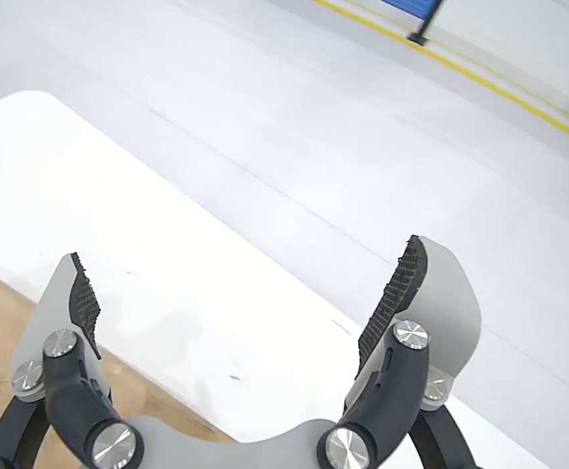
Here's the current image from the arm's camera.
Determine the distance from the spot at pixel (x=328, y=168) to the spot at pixel (x=256, y=99). (Unit: m) 0.53
Say which is nearer to the lens: the spot at pixel (x=261, y=229) or the spot at pixel (x=430, y=23). spot at pixel (x=261, y=229)
How far would I have to move to get from the spot at pixel (x=261, y=229) to the spot at pixel (x=354, y=267) in a straight line in m? 0.38
